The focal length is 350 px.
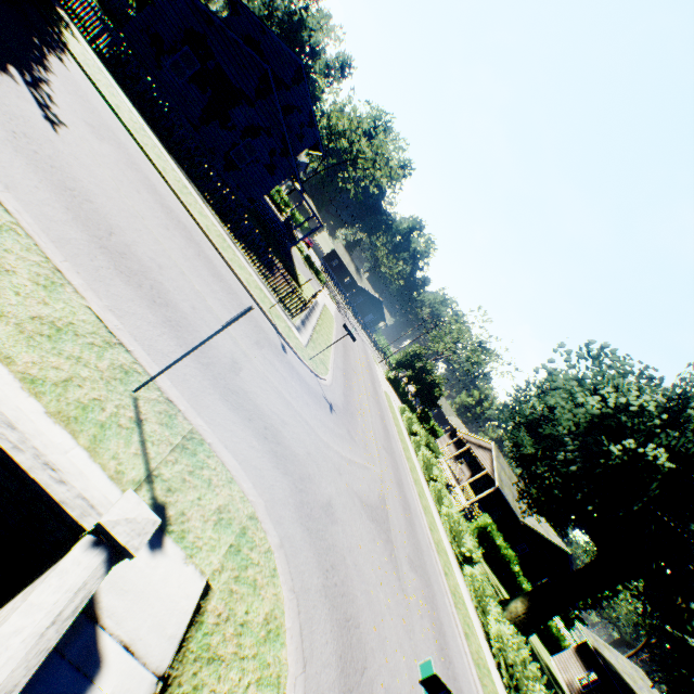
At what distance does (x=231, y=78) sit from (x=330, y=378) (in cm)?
1796

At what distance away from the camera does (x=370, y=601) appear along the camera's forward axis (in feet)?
27.0

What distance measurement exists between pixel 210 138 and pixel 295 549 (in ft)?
75.2

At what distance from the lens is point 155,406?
5645 millimetres

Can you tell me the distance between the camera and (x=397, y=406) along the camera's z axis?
41.6 m

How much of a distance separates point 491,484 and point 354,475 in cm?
3374

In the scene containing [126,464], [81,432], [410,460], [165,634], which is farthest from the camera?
[410,460]

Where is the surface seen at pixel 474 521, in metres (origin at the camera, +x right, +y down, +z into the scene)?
(11.27, 15.40, 30.70)

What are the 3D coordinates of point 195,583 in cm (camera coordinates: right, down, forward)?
(-192, 301, 441)

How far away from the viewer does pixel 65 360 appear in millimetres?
4656

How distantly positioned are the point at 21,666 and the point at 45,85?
42.0 ft

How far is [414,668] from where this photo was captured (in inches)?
324

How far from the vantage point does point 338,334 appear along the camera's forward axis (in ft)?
107

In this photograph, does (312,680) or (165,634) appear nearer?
(165,634)

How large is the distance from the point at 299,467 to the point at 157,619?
5400 mm

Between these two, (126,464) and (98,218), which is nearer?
(126,464)

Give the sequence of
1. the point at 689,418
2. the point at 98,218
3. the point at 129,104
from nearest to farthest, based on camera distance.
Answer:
the point at 98,218, the point at 129,104, the point at 689,418

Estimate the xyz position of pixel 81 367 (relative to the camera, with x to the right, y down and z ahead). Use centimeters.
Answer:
(-369, 28, 483)

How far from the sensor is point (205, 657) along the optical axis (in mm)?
3979

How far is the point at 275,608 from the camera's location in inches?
211

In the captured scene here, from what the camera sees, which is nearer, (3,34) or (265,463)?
(265,463)

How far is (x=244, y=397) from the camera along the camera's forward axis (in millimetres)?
8750

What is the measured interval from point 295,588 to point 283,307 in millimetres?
13827
